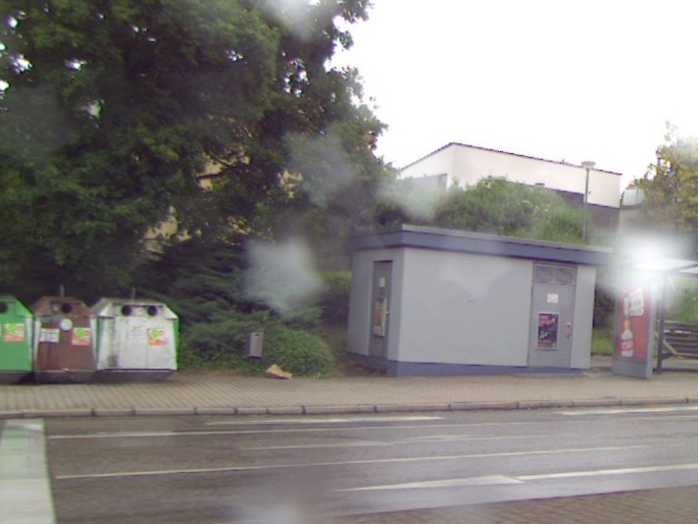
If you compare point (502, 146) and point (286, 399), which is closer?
point (286, 399)

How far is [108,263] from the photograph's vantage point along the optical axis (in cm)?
2137

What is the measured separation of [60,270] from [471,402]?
40.9ft

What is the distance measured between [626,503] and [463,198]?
30.3m

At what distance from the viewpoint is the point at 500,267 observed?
77.0ft

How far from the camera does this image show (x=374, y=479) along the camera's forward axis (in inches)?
357

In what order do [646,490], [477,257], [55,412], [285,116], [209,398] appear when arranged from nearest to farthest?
[646,490], [55,412], [209,398], [477,257], [285,116]

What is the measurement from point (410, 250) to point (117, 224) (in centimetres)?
640

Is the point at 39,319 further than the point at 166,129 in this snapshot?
No

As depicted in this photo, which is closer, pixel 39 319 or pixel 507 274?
pixel 39 319

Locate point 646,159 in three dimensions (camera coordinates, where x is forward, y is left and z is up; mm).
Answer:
(46692, -14705, 4915)

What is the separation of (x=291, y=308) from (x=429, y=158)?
54.7 m

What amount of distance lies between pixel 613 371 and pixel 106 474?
16.5m

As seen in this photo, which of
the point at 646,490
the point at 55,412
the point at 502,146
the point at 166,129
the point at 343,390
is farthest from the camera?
the point at 502,146

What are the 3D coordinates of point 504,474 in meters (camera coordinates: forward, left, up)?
(9.33, -1.54, -2.02)

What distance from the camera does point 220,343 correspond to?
22.1m

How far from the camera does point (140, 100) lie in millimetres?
21675

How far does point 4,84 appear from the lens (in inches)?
819

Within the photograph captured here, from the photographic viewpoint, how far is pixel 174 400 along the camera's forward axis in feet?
54.1

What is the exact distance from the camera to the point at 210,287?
77.8 feet

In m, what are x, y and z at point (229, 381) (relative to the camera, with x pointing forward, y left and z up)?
(19.26, 2.27, -2.25)

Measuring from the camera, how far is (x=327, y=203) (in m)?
24.4

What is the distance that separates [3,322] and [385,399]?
695 cm
